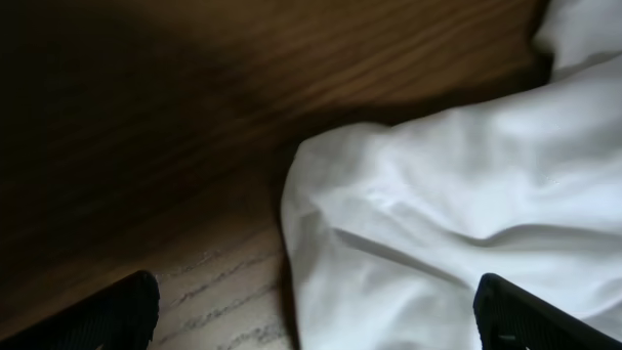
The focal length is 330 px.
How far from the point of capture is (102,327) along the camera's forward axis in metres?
0.072

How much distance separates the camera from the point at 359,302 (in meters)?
0.145

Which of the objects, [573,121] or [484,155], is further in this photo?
[573,121]

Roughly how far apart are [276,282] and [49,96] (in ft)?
0.361

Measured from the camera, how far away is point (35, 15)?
0.371ft

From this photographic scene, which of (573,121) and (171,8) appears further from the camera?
(573,121)

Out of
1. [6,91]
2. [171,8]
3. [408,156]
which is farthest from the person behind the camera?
[408,156]

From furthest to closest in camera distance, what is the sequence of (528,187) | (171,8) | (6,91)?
(528,187) > (171,8) > (6,91)

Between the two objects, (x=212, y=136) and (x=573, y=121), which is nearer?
(x=212, y=136)

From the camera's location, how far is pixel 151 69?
127mm

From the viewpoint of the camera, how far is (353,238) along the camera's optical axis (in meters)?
0.149

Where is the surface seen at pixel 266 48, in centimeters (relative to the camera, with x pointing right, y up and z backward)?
(-1.9, 5.5, -14.5)

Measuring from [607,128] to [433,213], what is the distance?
131mm

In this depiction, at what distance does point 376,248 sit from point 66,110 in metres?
0.134

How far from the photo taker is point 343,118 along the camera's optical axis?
15.9cm

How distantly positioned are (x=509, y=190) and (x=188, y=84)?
166 millimetres

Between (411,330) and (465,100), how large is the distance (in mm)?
128

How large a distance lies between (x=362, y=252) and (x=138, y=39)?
12.5cm

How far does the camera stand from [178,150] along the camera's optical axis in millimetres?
130

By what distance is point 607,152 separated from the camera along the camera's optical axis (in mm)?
194

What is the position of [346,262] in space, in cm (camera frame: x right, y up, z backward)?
(1.6, -3.8, -14.5)

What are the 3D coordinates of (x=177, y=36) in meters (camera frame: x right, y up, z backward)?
(-0.053, 0.055, -0.131)

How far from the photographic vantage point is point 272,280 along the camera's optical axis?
0.472 ft
